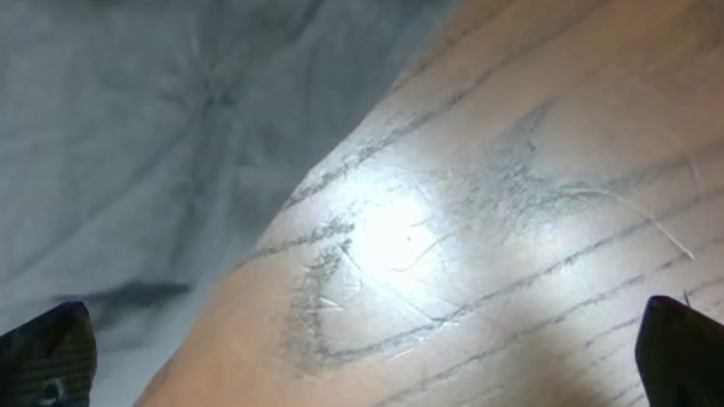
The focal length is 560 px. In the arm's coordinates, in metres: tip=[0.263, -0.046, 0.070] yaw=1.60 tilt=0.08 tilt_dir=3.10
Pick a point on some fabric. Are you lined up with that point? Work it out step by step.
Fabric: at (129, 11)
Going straight down, the gripper lands at: (361, 163)
Offset right in the image ≈ -0.067 m
Offset up in the image ≈ 0.047 m
Image right, in the arm's axes = (cos(yaw), sin(yaw)) = (cos(1.60), sin(1.60)) = (-0.029, 1.000)
Image up, in the arm's axes = (-sin(yaw), cos(yaw)) = (-1.000, -0.029)
Move = offset right · image right + offset up · image up = -0.067 · (-0.029, 1.000) + 0.047 · (-1.000, -0.029) = (-0.045, -0.068) m
Target = tip + move = (0.263, -0.046) + (-0.045, -0.068) = (0.218, -0.114) m
Distance to move = √((-0.045)² + (-0.068)²) = 0.082 m
Lined up (within 0.02 m)? 0.082 ≥ 0.02, so no
